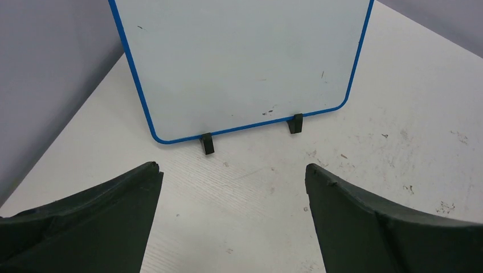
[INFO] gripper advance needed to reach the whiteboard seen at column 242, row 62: 185 mm
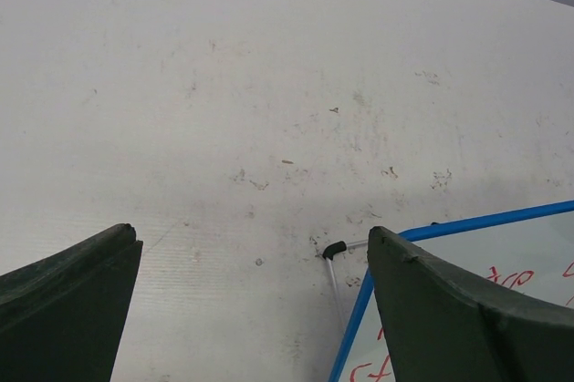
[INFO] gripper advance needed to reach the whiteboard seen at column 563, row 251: 65 mm
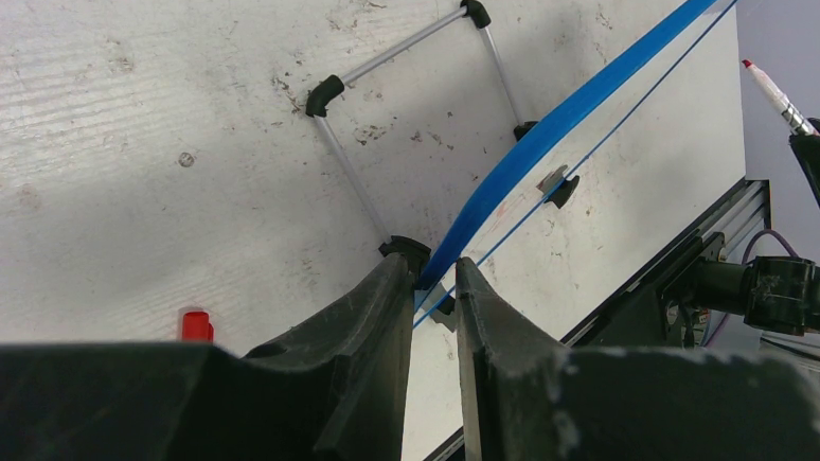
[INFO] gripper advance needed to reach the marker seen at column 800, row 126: 152 mm
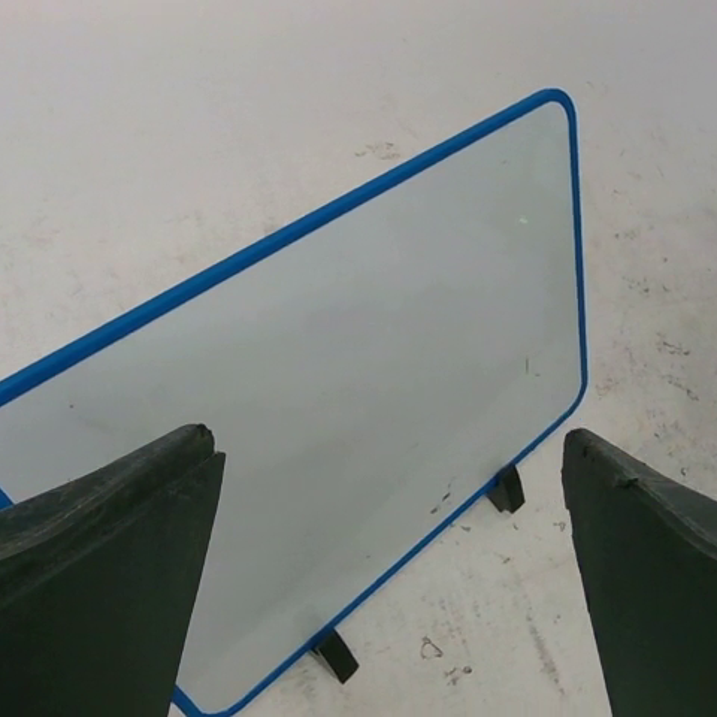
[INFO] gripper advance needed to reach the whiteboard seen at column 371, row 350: 108 mm
